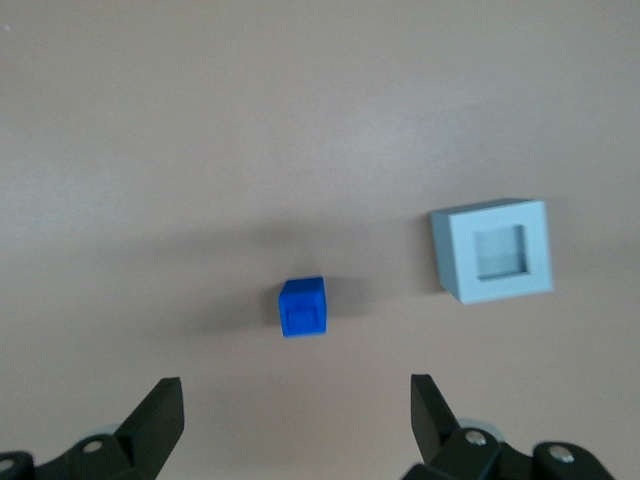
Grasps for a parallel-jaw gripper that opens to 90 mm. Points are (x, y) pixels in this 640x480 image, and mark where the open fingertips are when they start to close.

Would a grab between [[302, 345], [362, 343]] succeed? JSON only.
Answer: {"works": false, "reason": "misses"}

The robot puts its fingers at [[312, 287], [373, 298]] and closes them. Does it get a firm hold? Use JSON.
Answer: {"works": false, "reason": "finger_hits_object"}

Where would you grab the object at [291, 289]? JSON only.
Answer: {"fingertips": [[273, 310], [334, 304]]}

